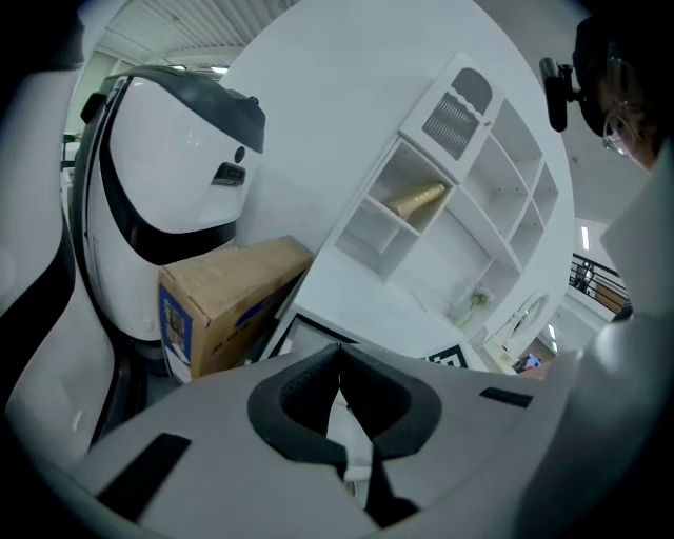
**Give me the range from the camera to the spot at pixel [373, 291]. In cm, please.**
55.7 cm

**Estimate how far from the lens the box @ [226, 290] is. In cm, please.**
29.3 cm

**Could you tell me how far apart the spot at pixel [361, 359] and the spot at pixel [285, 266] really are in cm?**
49.1 cm

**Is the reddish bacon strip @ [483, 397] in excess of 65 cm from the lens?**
reddish bacon strip not visible

